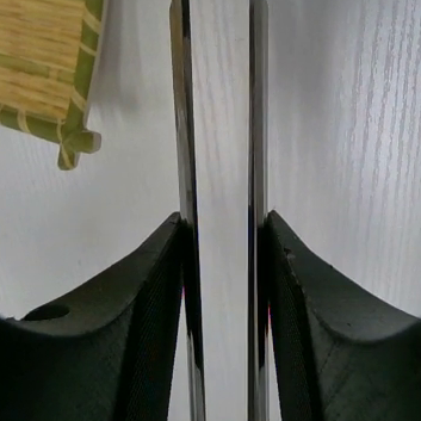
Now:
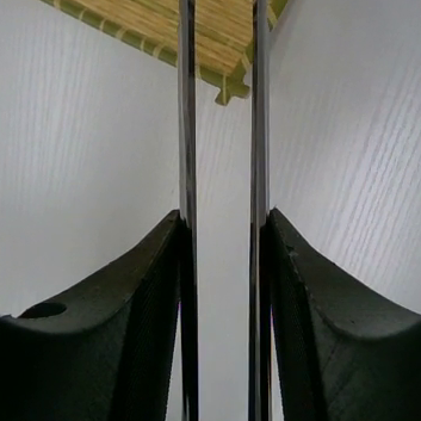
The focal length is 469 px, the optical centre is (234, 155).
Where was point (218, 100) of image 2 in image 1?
[61, 163]
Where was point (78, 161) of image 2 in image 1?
out of view
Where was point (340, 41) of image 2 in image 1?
[207, 20]
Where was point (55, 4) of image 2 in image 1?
out of view
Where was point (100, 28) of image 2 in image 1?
out of view
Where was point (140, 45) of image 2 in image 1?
out of view
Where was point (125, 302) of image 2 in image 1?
on the gripper
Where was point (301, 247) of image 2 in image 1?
on the gripper
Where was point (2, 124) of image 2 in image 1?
out of view
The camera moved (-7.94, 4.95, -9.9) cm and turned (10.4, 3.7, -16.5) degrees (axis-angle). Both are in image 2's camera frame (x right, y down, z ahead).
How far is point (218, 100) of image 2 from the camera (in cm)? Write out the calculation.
Same point in image 1: (61, 163)
Lens distortion: small
With the camera's turn undone = (61, 163) rotated by (-10.4, -3.7, 16.5) degrees = (17, 193)
Disparity in x = 17 - 218 = -201 px
Pixels from centre = 17 - 234 = -217 px
Depth = (focal length * move right - pixels from centre * move ahead) / disparity = (469 * (-7.94) - (-217) * (-9.9)) / (-201) = (-3723.86 - 2148.3) / (-201) = -5872.16 / (-201) = 29.2 cm
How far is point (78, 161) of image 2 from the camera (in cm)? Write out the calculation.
Same point in image 1: out of view, so can't triangulate
Depth ~ 35.3 cm
